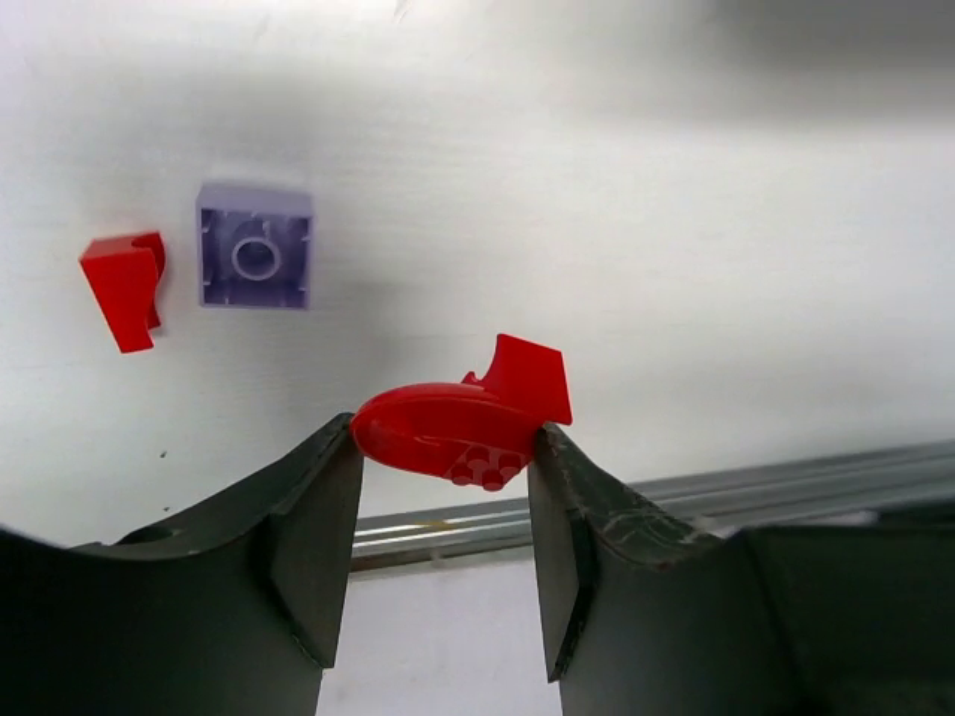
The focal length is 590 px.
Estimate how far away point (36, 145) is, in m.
0.16
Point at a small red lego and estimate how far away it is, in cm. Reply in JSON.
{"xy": [124, 267], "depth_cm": 17.1}
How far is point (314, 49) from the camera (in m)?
0.17
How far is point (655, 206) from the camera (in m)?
0.22
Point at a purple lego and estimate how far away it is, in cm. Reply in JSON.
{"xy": [254, 230], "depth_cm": 17.0}
